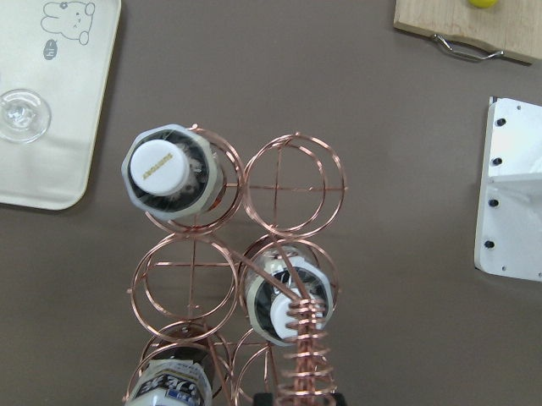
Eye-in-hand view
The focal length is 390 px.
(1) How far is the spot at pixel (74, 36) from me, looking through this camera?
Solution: Close to 0.511 m.
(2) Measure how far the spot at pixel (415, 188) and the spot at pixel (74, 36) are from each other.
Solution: The distance is about 0.504 m.
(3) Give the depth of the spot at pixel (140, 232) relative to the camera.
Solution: 0.500 m.
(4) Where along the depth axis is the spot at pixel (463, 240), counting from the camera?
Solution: Its depth is about 0.564 m.
